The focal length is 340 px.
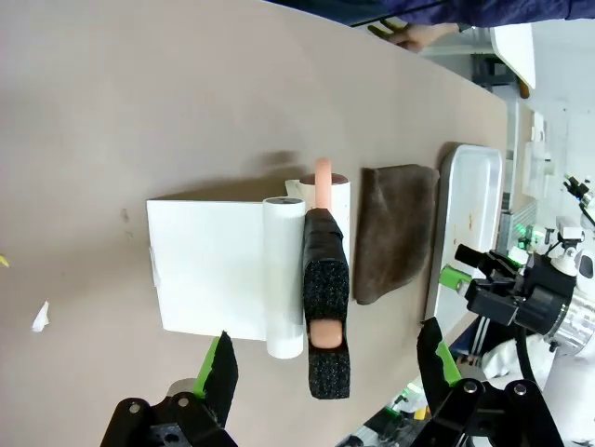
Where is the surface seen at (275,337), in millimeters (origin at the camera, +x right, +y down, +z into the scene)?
(-15, 73, 218)

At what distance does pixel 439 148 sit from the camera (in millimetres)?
482

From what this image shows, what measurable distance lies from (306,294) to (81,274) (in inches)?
6.30

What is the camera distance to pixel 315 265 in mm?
142

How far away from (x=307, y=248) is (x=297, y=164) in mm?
158

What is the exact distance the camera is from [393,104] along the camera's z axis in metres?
0.386

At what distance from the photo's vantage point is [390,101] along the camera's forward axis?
382 mm

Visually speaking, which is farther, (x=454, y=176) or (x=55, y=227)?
(x=454, y=176)

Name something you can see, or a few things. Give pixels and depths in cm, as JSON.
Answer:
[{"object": "handle", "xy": [323, 184], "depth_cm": 24.3}]

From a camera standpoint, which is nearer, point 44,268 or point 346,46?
point 44,268

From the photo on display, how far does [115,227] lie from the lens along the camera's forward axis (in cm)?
21.0

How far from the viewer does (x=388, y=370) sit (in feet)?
1.714

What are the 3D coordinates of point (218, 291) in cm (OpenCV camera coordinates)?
(-5.5, 4.3, 22.9)

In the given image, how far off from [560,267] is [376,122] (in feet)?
0.935

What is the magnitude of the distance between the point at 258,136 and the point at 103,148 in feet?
0.415

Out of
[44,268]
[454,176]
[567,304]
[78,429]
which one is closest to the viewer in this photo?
[44,268]

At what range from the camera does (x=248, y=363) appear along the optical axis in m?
0.314

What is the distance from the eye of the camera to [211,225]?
8.58 inches
